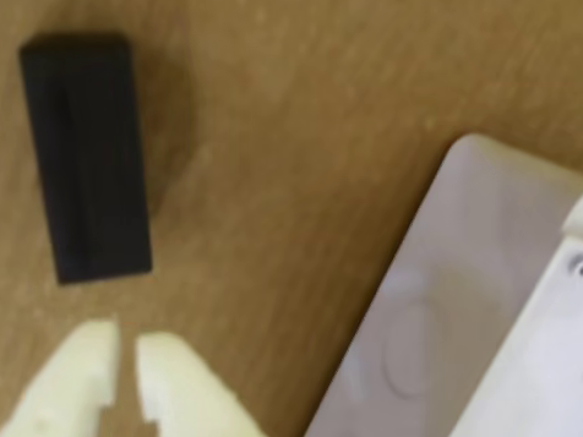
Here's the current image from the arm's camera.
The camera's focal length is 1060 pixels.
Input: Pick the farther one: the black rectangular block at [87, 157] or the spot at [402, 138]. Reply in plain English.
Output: Checking the black rectangular block at [87, 157] against the spot at [402, 138], the farther from the camera turns out to be the spot at [402, 138].
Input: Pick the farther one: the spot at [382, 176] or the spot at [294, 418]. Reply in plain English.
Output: Checking the spot at [382, 176] against the spot at [294, 418], the farther from the camera turns out to be the spot at [294, 418].
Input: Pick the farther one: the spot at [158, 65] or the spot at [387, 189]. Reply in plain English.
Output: Checking the spot at [158, 65] against the spot at [387, 189], the farther from the camera turns out to be the spot at [387, 189].
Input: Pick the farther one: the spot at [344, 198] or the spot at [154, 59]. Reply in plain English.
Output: Checking the spot at [344, 198] against the spot at [154, 59], the farther from the camera turns out to be the spot at [344, 198].
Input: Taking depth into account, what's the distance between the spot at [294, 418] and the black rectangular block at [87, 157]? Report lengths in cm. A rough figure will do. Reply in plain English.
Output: Measured point to point, the spot at [294, 418] and the black rectangular block at [87, 157] are 12 cm apart.
